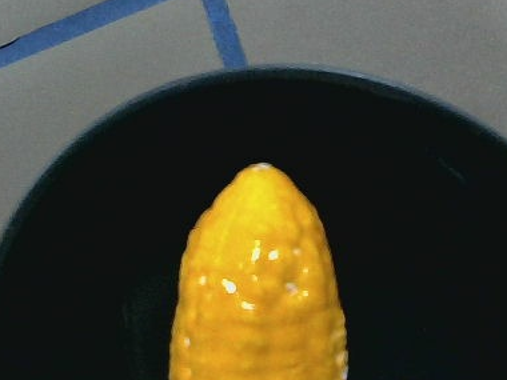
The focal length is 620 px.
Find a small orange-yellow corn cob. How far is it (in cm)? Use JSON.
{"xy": [259, 335], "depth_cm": 16.1}
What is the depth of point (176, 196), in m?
0.23
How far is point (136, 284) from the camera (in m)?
0.24
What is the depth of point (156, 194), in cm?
22.9
